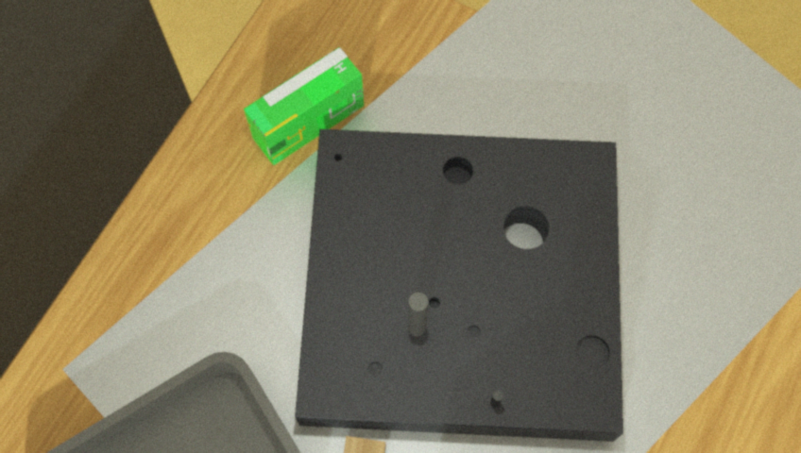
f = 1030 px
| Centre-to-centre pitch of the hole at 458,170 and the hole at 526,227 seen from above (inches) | 2.6 |
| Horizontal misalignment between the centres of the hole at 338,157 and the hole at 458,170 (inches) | 3.5 |
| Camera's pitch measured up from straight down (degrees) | 20 |
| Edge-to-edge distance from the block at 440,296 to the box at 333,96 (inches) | 0.4 |
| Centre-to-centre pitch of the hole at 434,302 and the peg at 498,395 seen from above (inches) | 3.2 |
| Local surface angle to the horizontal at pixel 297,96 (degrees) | 0 |
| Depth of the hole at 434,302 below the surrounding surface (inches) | 0.4 |
